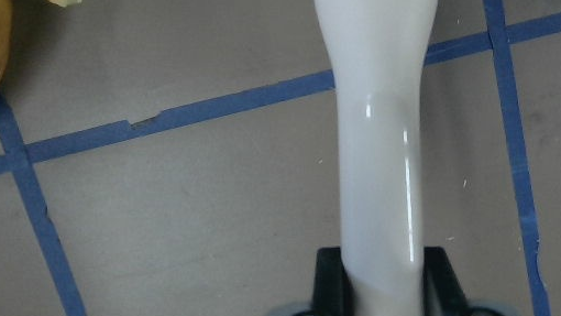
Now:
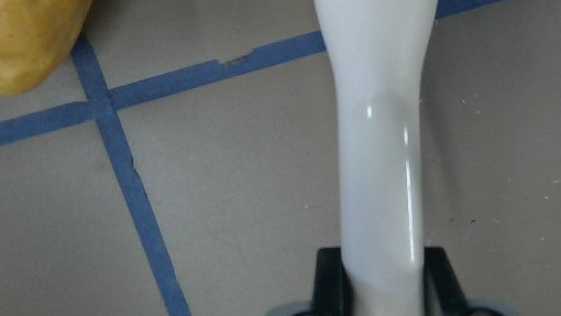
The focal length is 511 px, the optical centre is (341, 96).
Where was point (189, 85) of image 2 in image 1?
[101, 143]
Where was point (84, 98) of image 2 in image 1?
[2, 152]
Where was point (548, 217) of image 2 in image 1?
hidden
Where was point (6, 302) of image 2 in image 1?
out of view
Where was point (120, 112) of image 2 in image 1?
[35, 166]
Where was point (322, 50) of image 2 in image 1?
[227, 114]
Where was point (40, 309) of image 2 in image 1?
out of view
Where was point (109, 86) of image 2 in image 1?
[25, 142]
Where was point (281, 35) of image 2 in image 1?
[187, 100]
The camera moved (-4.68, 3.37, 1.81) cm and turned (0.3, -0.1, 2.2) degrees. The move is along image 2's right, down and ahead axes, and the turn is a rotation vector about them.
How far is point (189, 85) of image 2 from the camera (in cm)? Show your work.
Match in image 1: (101, 143)
Lens distortion: small
Corrected for the turn = (101, 143) rotated by (-0.3, 0.1, -2.2) degrees = (104, 155)
Disparity in x = 104 - 189 = -85 px
Pixels from centre = 104 - 341 = -237 px
Depth = (focal length * move right - pixels from centre * move ahead) / disparity = (511 * (-4.68) - (-237) * 1.81) / (-85) = (-2391.48 - (-428.97)) / (-85) = -1962.51 / (-85) = 23.1 cm
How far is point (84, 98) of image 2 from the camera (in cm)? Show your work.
Match in image 1: (2, 152)
Lens distortion: small
Corrected for the turn = (2, 152) rotated by (-0.3, 0.1, -2.2) degrees = (6, 168)
Disparity in x = 6 - 84 = -78 px
Pixels from centre = 6 - 341 = -335 px
Depth = (focal length * move right - pixels from centre * move ahead) / disparity = (511 * (-4.68) - (-335) * 1.81) / (-78) = (-2391.48 - (-606.35)) / (-78) = -1785.13 / (-78) = 22.9 cm
